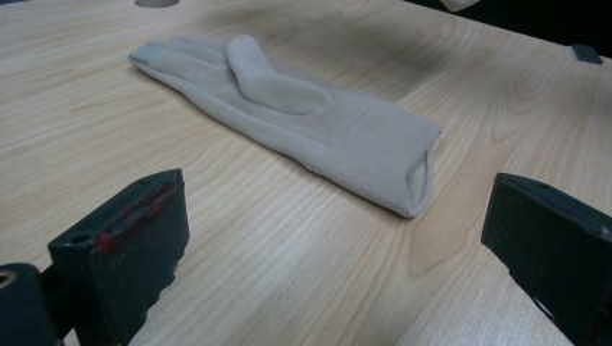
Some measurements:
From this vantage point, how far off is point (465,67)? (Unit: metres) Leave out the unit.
0.29
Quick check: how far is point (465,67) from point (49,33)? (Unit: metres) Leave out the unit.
0.39
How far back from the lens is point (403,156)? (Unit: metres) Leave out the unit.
0.19
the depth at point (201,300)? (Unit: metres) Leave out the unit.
0.12
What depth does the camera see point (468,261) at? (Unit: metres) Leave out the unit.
0.14
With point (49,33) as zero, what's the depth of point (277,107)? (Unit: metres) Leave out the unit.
-0.07
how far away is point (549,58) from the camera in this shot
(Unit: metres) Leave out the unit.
0.32
